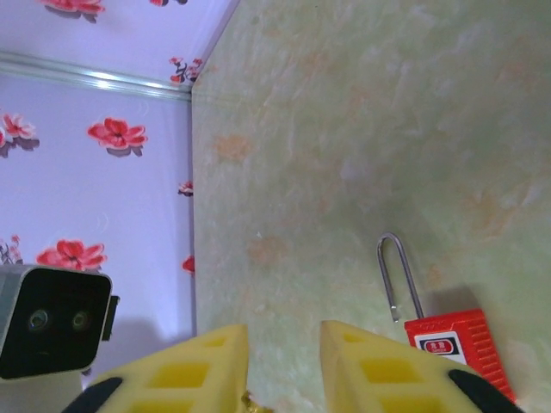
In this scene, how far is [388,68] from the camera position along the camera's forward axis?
0.770 feet

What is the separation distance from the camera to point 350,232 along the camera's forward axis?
26.7 cm

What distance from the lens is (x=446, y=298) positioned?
0.633 ft

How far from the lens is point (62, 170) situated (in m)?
0.676

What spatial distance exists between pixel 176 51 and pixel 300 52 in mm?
424

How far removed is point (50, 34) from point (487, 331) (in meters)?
0.770

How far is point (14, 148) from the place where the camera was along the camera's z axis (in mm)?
642

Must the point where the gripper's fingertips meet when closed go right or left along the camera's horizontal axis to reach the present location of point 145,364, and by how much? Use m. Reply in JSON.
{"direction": "left", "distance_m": 0.029}

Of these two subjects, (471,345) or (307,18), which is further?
(307,18)

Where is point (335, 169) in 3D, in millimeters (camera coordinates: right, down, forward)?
(49, -32, 286)

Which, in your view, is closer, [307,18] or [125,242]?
[307,18]

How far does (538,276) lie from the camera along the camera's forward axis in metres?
0.153

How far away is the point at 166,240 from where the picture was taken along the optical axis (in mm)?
752

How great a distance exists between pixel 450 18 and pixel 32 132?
0.751 m

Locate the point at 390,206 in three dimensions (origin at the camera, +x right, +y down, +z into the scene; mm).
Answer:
(78, -1, 232)

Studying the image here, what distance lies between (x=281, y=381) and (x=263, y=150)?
10.33 inches

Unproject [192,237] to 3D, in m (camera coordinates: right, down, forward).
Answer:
(-0.199, 0.072, 0.780)

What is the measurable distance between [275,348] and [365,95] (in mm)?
280

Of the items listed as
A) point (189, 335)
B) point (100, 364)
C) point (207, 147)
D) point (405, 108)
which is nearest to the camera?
point (405, 108)

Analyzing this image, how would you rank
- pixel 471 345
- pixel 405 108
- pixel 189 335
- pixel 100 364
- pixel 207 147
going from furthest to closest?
1. pixel 189 335
2. pixel 100 364
3. pixel 207 147
4. pixel 405 108
5. pixel 471 345

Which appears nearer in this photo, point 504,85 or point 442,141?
point 504,85

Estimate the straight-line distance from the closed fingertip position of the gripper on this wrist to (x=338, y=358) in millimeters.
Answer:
26

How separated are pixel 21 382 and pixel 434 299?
0.680 feet

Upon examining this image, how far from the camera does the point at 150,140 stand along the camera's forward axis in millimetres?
766

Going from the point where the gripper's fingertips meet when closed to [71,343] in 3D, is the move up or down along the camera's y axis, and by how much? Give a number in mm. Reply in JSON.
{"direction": "down", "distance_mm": 22}

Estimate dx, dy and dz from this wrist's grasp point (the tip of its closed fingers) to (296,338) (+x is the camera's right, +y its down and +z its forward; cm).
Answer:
(1.7, 9.5, 24.2)

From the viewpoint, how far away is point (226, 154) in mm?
521
